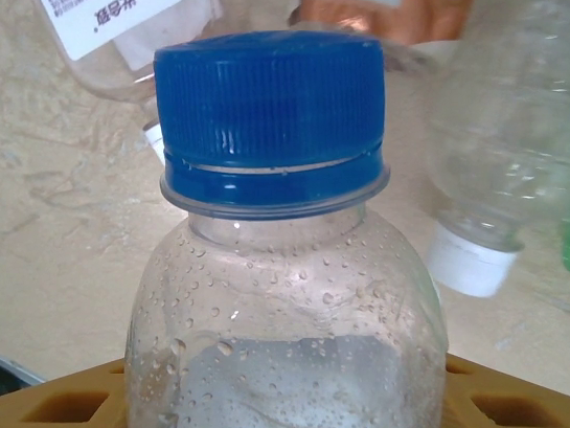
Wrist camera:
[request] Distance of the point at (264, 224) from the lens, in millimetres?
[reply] 65 millimetres
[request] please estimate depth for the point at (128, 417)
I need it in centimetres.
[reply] 6.4 centimetres
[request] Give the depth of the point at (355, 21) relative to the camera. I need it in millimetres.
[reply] 113 millimetres
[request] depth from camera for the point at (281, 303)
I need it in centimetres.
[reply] 6.2 centimetres
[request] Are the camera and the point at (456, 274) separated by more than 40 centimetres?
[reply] No
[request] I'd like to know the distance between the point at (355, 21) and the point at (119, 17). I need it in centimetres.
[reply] 8.6 centimetres
